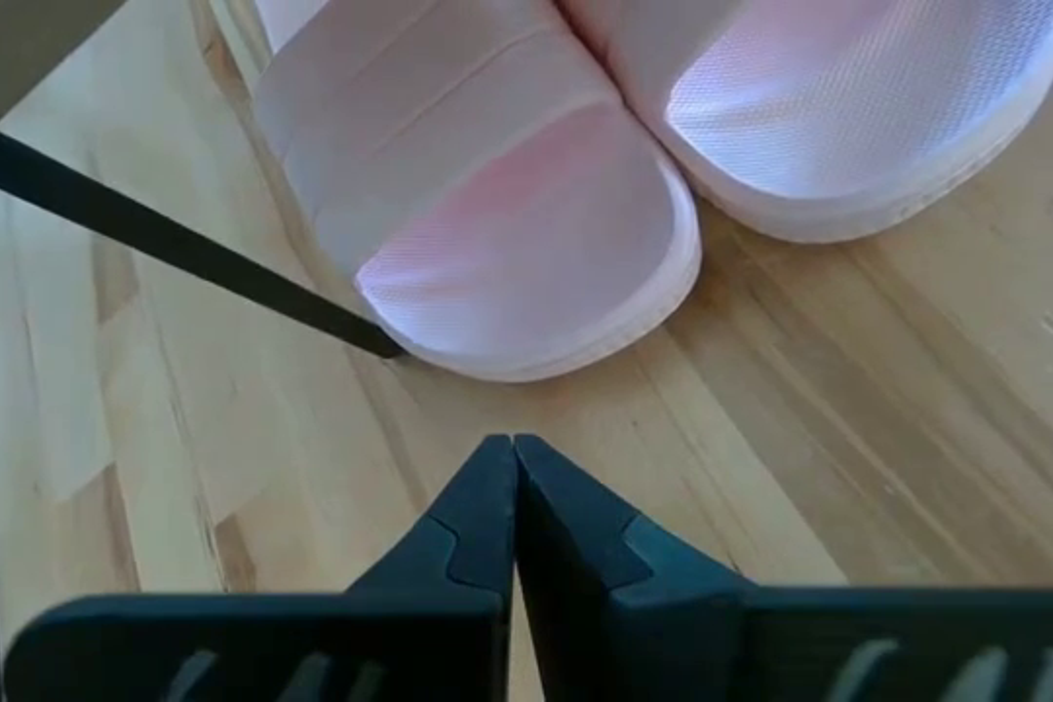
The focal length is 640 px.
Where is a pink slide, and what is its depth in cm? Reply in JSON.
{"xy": [494, 197], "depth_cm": 17.2}
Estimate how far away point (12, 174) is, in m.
0.12
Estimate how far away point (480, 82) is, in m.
0.16
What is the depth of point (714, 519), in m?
0.16
